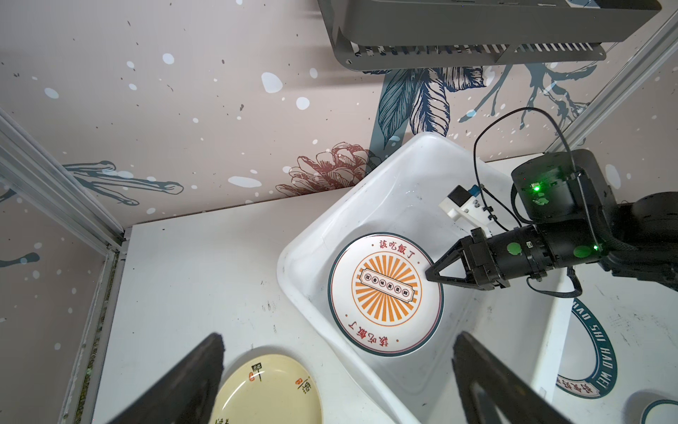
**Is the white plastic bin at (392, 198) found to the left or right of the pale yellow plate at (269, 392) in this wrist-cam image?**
Right.

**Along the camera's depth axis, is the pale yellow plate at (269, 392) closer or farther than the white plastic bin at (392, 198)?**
Closer.

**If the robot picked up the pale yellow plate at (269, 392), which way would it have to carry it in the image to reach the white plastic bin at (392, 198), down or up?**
Up.

